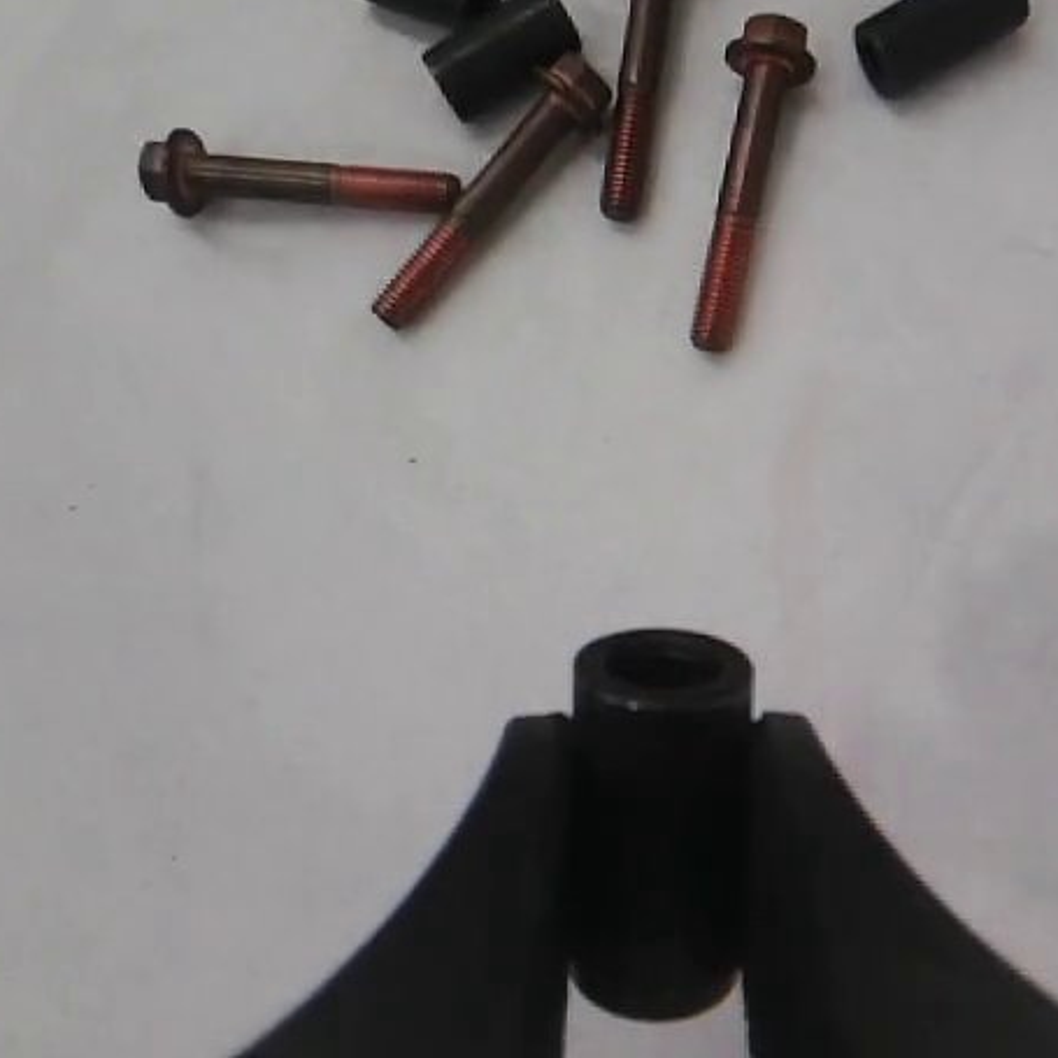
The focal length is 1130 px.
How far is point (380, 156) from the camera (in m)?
0.274
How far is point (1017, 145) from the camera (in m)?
0.254
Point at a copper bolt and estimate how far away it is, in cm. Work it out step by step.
Location: (184, 175)
Edge pixels: (140, 172), (422, 172)
Apparent span = 422 - 140 = 282 px
Physical span ~ 6.5 cm
Depth = focal length * physical span / apparent span = 1130 * 6.5 / 282 = 26.0 cm
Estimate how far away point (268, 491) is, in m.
0.261
